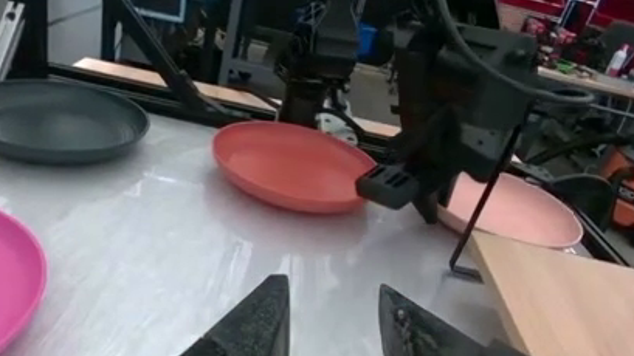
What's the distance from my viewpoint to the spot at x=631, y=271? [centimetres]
47.4 centimeters
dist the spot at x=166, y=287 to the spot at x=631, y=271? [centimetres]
41.4 centimeters
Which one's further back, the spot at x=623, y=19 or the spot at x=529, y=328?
The spot at x=623, y=19
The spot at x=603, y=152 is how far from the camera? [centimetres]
312.3 centimeters
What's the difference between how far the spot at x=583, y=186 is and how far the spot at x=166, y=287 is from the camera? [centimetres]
33.3 centimeters
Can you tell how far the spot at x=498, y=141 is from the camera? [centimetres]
45.9 centimeters
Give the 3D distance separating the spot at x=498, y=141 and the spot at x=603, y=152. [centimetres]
307.8 centimeters
